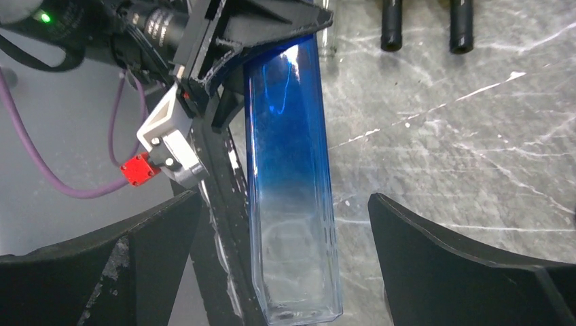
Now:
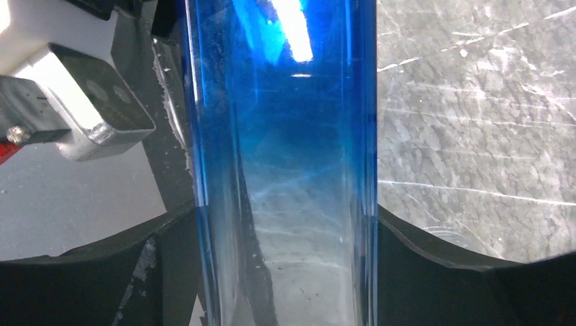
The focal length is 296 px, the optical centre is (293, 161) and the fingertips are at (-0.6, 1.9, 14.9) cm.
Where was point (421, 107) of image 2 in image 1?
[384, 163]
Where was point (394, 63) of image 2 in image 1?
[361, 135]
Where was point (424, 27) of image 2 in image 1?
[377, 110]
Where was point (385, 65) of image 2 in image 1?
[354, 137]
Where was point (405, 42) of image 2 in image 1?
[366, 120]
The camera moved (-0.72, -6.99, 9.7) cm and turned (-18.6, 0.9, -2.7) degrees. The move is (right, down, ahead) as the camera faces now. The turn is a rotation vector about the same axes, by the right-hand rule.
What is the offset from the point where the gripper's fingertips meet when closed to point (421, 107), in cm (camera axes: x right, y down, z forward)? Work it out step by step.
In image 1: (384, 163)
Lens distortion: small
Without the rotation = (384, 163) rotated by (18.6, -0.9, 2.7) degrees = (385, 68)
Parallax in y = 68 - 107 = -39 px
Pixels from centre = 68 - 161 = -93 px
Depth = (focal length * move down - pixels from centre * move ahead) / parallax = (296 * (-6.99) - (-93) * 9.7) / (-39) = (-2069.04 - (-902.1)) / (-39) = -1166.94 / (-39) = 29.9 cm
Right of the camera = (x - centre x) * depth / focal length = (421 - 293) * 29.9 / 296 = 12.9 cm
Down from the camera = (y - centre y) * depth / focal length = (107 - 161) * 29.9 / 296 = -5.5 cm
Offset = (right, down, depth) - fingertips = (12.9, -5.5, 29.9) - (-0.6, 1.9, 14.9) = (13.5, -7.4, 15.0) cm
Is that point where the fingertips would close? no
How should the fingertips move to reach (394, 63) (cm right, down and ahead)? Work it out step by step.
In image 1: (361, 135)
Lens distortion: small
Without the rotation = (361, 135) rotated by (18.6, -0.9, 2.7) degrees = (365, 35)
Parallax in x = 365 - 394 = -29 px
Pixels from centre = 365 - 293 = 72 px
Depth = (focal length * move right - pixels from centre * move ahead) / parallax = (296 * (-0.72) - 72 * 9.7) / (-29) = (-213.12 - 698.4) / (-29) = -911.52 / (-29) = 31.4 cm
Right of the camera = (x - centre x) * depth / focal length = (394 - 293) * 31.4 / 296 = 10.7 cm
Down from the camera = (y - centre y) * depth / focal length = (63 - 161) * 31.4 / 296 = -10.4 cm
Offset = (right, down, depth) - fingertips = (10.7, -10.4, 31.4) - (-0.6, 1.9, 14.9) = (11.3, -12.3, 16.5) cm
Is that point where the fingertips would close? no
